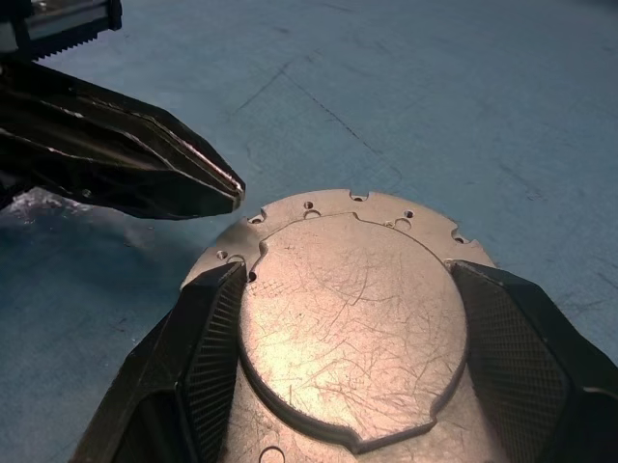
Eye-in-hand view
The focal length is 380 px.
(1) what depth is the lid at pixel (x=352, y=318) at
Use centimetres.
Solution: 9.2 centimetres
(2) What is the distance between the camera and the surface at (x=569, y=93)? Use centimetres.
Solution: 23.0 centimetres
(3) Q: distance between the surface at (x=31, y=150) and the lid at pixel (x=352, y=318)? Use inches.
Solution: 3.5 inches
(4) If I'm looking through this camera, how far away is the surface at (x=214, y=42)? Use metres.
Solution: 0.254 metres
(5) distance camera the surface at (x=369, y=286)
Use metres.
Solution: 0.097 metres
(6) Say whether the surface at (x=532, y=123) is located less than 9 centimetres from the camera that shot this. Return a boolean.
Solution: false
